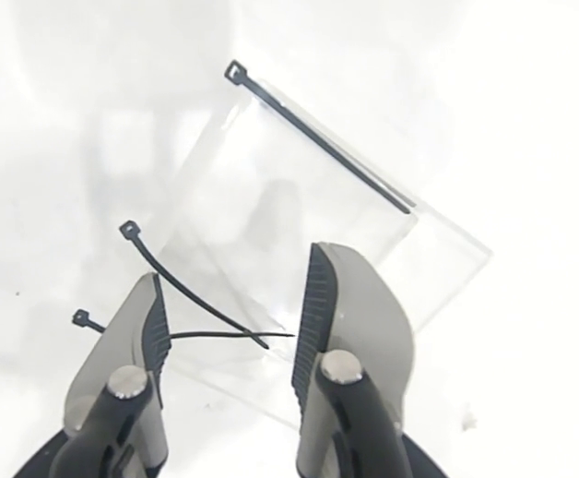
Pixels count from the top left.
Checking the surface at (x=214, y=29) against the surface at (x=557, y=301), the one with less depth is the surface at (x=214, y=29).
Measured from the camera, the surface at (x=218, y=370) is 0.18 m away.
From the surface at (x=214, y=29) to the surface at (x=385, y=354) it is 0.12 m.
The surface at (x=385, y=354) appears at a camera distance of 0.09 m.
The distance from the camera to the surface at (x=432, y=197) is 0.18 m.
The vector from the surface at (x=557, y=301) to the surface at (x=218, y=370) has a length of 0.16 m.
